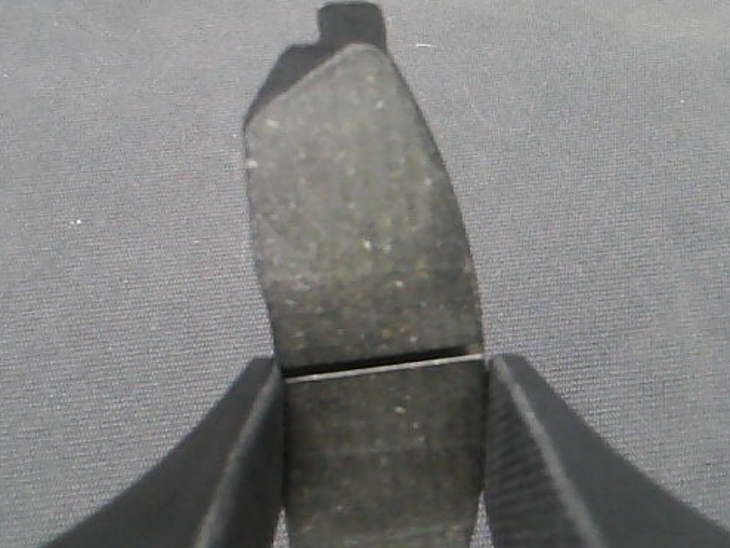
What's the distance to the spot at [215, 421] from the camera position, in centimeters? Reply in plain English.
The spot at [215, 421] sits 9.5 centimeters from the camera.

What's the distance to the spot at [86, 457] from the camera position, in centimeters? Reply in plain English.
The spot at [86, 457] sits 28.2 centimeters from the camera.

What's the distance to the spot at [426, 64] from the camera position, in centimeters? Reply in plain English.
The spot at [426, 64] sits 40.7 centimeters from the camera.

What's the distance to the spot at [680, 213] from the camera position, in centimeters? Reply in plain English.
The spot at [680, 213] sits 35.4 centimeters from the camera.

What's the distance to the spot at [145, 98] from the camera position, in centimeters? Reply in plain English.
The spot at [145, 98] sits 39.7 centimeters from the camera.

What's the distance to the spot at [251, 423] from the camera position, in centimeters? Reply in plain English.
The spot at [251, 423] sits 9.4 centimeters from the camera.

